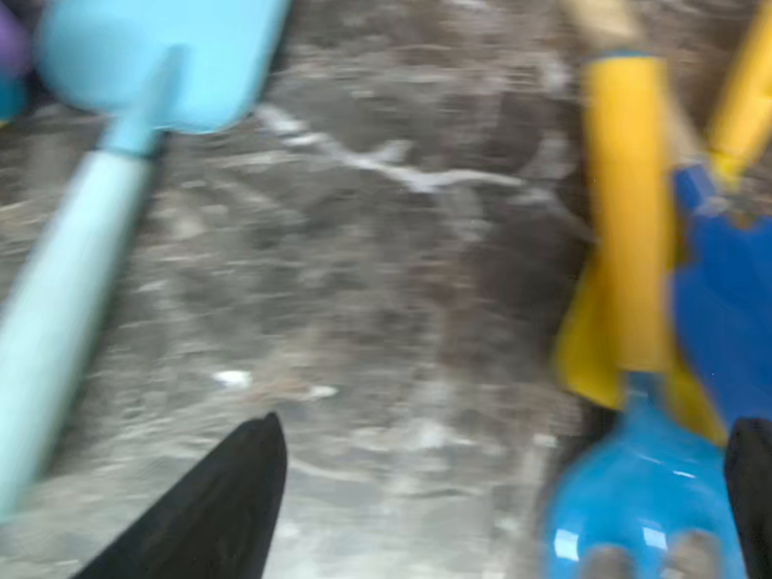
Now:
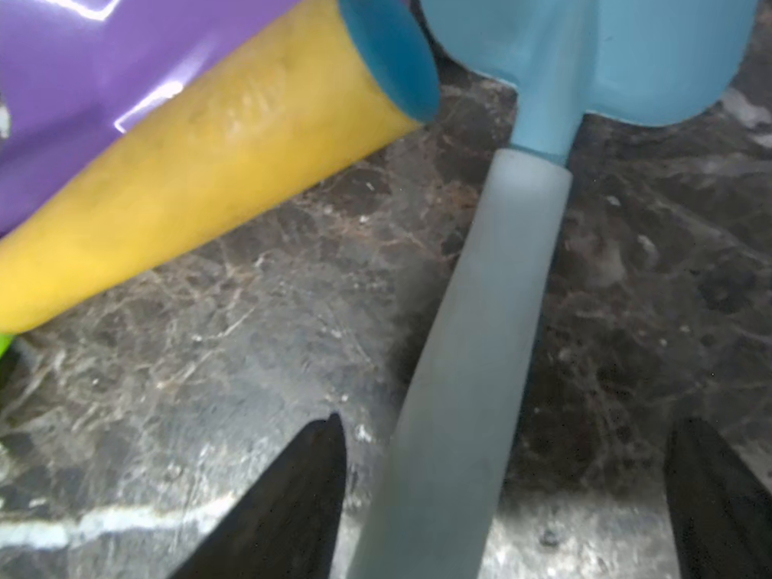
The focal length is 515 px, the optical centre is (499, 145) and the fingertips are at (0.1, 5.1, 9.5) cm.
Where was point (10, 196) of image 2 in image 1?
out of view
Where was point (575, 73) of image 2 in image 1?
[155, 103]
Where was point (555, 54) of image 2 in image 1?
[143, 92]
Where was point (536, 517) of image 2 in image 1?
[125, 399]
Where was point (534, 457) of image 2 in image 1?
[125, 358]
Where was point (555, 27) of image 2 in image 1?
[148, 76]
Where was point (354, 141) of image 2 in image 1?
out of view
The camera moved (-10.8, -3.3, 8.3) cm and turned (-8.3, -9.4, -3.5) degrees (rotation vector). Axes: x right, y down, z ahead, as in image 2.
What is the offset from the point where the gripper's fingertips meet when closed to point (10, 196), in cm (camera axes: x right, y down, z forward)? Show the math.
Same point in image 1: out of view, so can't triangulate
Depth: about 10.8 cm
Right of the camera = (x - centre x) * depth / focal length = (10 - 499) * 10.8 / 515 = -10.3 cm
Down from the camera = (y - centre y) * depth / focal length = (196 - 145) * 10.8 / 515 = 1.1 cm
Offset = (right, down, depth) - fingertips = (-10.3, 1.1, 10.8) - (0.1, 5.1, 9.5) = (-10.4, -4.0, 1.3) cm
Between the fingers? no
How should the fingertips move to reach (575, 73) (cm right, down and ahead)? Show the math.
Same point in image 1: (155, 103)
Lens distortion: small
Without the rotation = (155, 103) rotated by (8.3, 9.4, 3.5) degrees = (265, 16)
Parallax in x = 265 - 575 = -310 px
Pixels from centre = 265 - 499 = -234 px
Depth = (focal length * move right - pixels from centre * move ahead) / parallax = (515 * (-10.8) - (-234) * 8.3) / (-310) = (-5562 - (-1942.2)) / (-310) = -3619.8 / (-310) = 11.7 cm
Right of the camera = (x - centre x) * depth / focal length = (575 - 499) * 11.7 / 515 = 1.7 cm
Down from the camera = (y - centre y) * depth / focal length = (73 - 145) * 11.7 / 515 = -1.6 cm
Offset = (right, down, depth) - fingertips = (1.7, -1.6, 11.7) - (0.1, 5.1, 9.5) = (1.6, -6.7, 2.2) cm
Between the fingers? no
